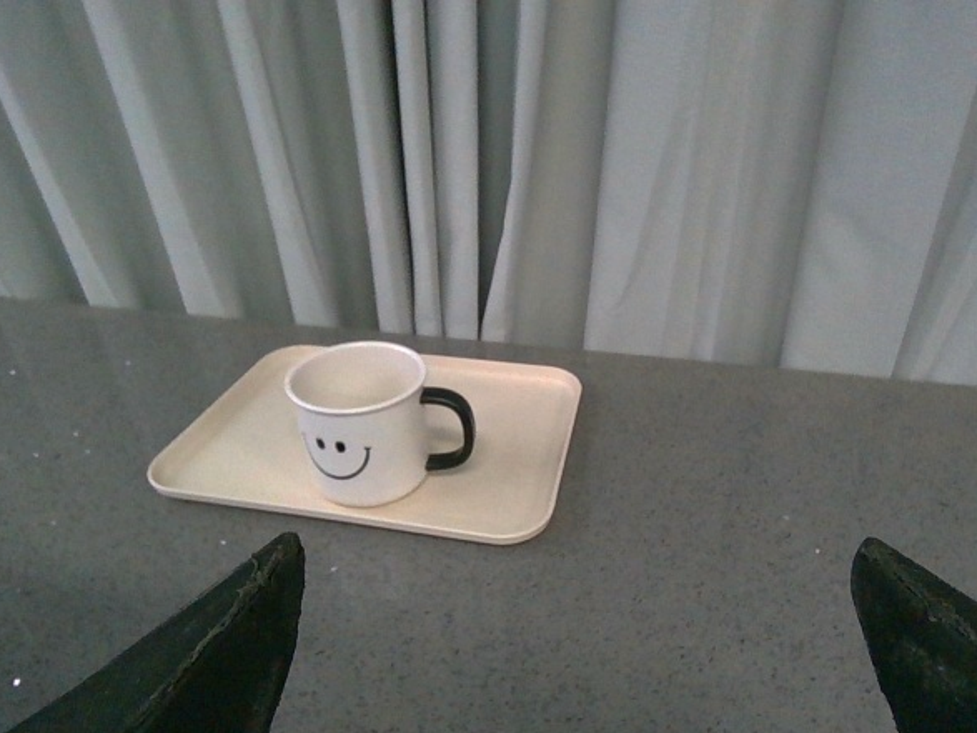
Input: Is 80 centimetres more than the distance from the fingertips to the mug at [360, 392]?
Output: yes
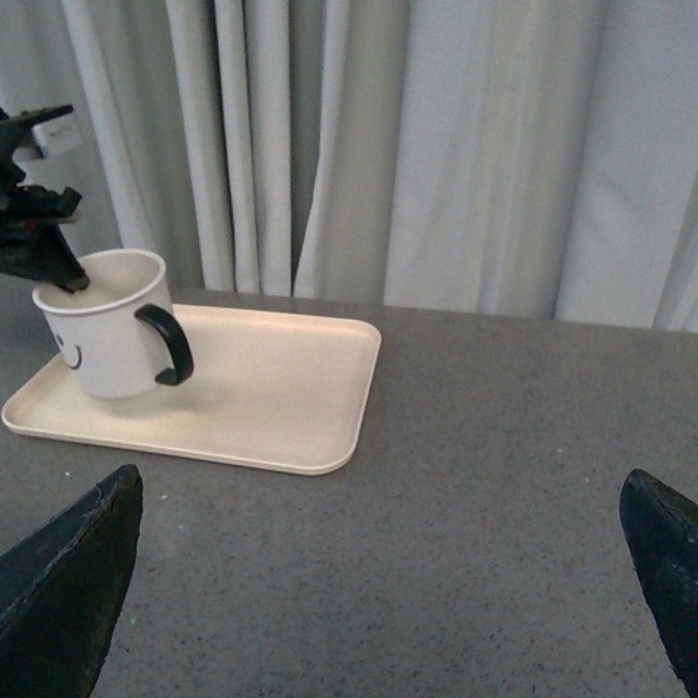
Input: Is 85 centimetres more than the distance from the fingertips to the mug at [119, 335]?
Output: yes
